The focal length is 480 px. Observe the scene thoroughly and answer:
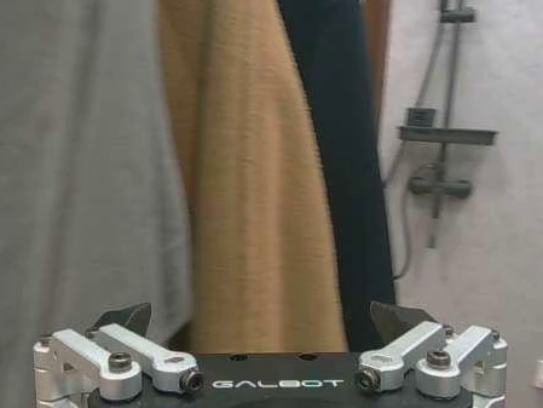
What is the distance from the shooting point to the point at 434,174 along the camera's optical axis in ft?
5.131

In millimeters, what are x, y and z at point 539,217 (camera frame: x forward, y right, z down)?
(1540, 835, 42)

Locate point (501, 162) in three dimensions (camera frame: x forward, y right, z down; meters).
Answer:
(1.554, 0.724, -0.130)

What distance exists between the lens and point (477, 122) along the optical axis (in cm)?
156.2

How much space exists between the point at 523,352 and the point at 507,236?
380mm

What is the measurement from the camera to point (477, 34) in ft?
5.046

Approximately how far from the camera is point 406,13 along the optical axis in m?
1.586

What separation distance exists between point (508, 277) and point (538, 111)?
52.7cm

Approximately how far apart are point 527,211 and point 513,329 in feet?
1.263

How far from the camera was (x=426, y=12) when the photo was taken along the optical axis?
1.571 metres

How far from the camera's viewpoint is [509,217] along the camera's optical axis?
5.127 ft

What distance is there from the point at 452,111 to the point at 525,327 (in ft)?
2.390

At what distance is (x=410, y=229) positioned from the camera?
164.2cm

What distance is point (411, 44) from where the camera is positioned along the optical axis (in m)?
1.590

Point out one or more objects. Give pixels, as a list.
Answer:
- grey garment (7, 184)
- tan coat (242, 148)
